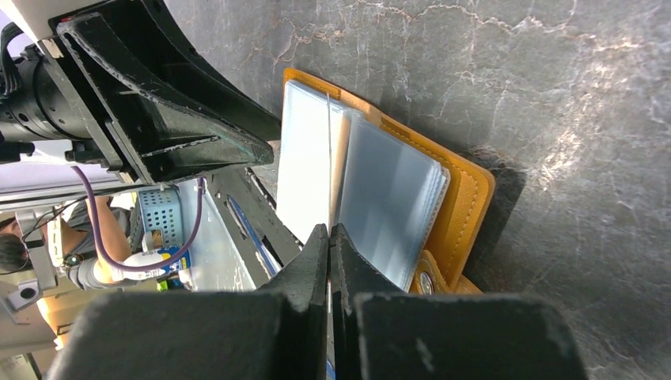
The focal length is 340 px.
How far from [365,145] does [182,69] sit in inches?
5.71

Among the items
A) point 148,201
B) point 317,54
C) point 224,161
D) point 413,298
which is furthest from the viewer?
point 148,201

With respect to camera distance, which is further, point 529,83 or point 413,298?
point 529,83

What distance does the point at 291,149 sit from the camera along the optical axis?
207mm

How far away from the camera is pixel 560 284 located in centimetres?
10.0

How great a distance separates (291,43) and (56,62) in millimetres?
129

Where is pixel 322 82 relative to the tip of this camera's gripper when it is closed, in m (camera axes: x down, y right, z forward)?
(-0.077, -0.005, 0.042)

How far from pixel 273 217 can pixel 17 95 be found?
0.613 ft

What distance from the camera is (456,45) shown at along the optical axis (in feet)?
0.388

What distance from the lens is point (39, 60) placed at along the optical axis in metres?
0.207

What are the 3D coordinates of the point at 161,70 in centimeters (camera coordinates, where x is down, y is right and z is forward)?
(-7.8, -11.1, 21.9)

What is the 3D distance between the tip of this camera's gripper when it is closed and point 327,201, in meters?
0.038

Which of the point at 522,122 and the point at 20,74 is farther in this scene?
the point at 20,74

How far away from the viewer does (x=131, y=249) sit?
819mm

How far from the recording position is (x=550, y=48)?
93 mm

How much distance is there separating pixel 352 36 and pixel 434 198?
0.314 ft

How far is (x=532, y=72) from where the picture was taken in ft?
0.322

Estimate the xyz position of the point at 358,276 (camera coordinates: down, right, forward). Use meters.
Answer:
(0.022, 0.006, 0.087)

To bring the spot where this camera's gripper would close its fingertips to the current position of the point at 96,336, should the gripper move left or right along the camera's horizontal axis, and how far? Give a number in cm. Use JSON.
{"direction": "left", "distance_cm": 2.0}

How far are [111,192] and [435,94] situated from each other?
83.6 cm

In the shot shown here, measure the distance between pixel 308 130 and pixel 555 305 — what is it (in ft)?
0.450

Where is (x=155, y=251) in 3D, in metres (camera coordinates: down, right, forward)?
(0.138, -0.409, 0.781)

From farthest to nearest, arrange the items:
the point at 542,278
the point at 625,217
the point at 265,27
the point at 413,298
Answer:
the point at 265,27
the point at 542,278
the point at 625,217
the point at 413,298

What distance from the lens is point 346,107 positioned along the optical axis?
0.164 meters

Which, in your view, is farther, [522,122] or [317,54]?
[317,54]

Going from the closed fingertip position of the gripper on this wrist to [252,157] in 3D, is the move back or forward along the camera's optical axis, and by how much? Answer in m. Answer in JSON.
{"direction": "forward", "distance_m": 0.072}

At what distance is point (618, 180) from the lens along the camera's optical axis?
0.277 ft
